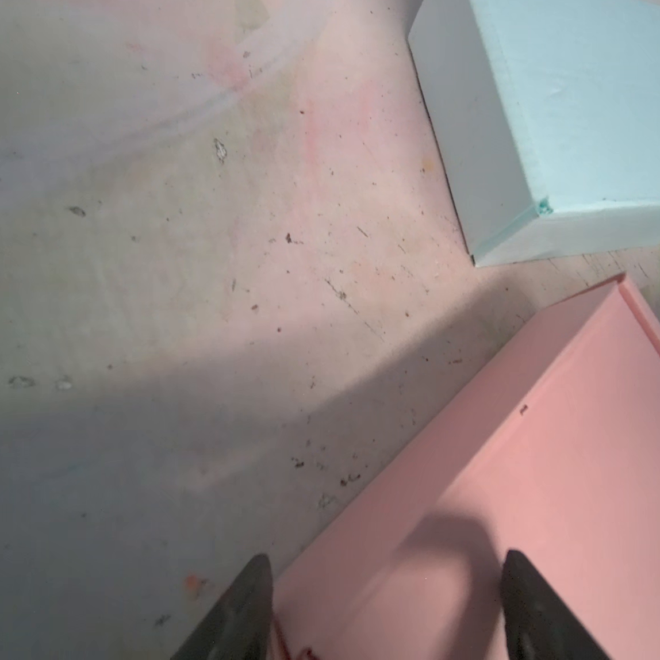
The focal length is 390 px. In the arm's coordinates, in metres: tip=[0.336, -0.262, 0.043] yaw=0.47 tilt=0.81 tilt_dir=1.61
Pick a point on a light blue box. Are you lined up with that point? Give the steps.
Light blue box: at (588, 150)
Spot straight below the gripper: (380, 571)
Offset right in the picture ≈ 0.084 m
Offset up in the picture ≈ 0.131 m
Picture right, in the arm's axes = (cos(yaw), sin(yaw)) = (cos(0.47), sin(0.47)) = (0.892, 0.453)
Picture up, in the arm's axes = (-sin(yaw), cos(yaw)) = (-0.453, 0.892)
Move = offset right · picture right + offset up · picture up = 0.084 · (0.892, 0.453) + 0.131 · (-0.453, 0.892) = (0.016, 0.155) m
New position = tip + move = (0.336, -0.262) + (0.016, 0.155) = (0.352, -0.107) m
Length of the move = √(0.016² + 0.155²) = 0.156 m
Lined up (within 0.02 m)? 0.156 ≥ 0.02, so no
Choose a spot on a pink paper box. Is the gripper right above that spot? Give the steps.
Pink paper box: at (577, 462)
Spot straight below the gripper: (380, 571)
Offset right in the picture ≈ 0.061 m
Offset up in the picture ≈ 0.023 m
Picture right, in the arm's axes = (cos(yaw), sin(yaw)) = (cos(0.47), sin(0.47)) = (0.892, 0.453)
Picture up, in the arm's axes = (-sin(yaw), cos(yaw)) = (-0.453, 0.892)
Move = offset right · picture right + offset up · picture up = 0.061 · (0.892, 0.453) + 0.023 · (-0.453, 0.892) = (0.044, 0.048) m
New position = tip + move = (0.336, -0.262) + (0.044, 0.048) = (0.380, -0.214) m
Length of the move = √(0.044² + 0.048²) = 0.065 m
Lined up (within 0.02 m)? 0.065 ≥ 0.02, so no
